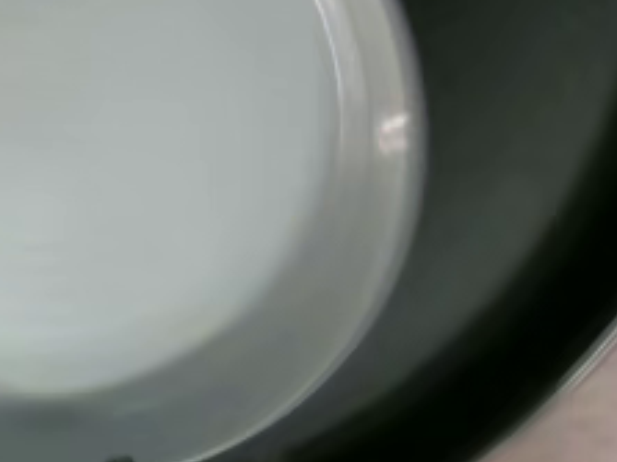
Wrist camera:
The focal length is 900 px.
The picture puts point (327, 131) at a depth of 22.9 centimetres.
The picture puts point (399, 388) at a depth of 26.0 centimetres.
The picture puts point (308, 372) at a depth of 25.7 centimetres.
The picture puts point (15, 4) at a depth of 20.9 centimetres.
The picture puts point (438, 148) at a depth of 23.2 centimetres.
